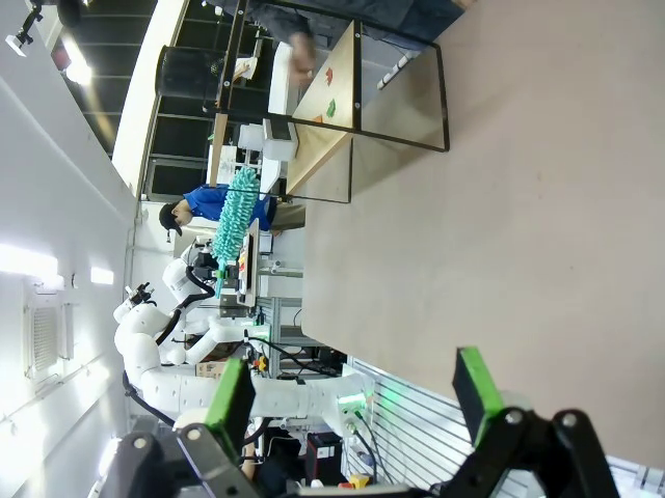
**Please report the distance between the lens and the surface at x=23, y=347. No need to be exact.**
2.0 metres

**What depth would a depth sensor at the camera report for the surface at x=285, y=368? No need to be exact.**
2.7 metres

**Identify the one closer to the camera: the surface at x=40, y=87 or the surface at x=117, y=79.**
the surface at x=40, y=87

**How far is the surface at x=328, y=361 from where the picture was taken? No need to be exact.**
2.8 metres

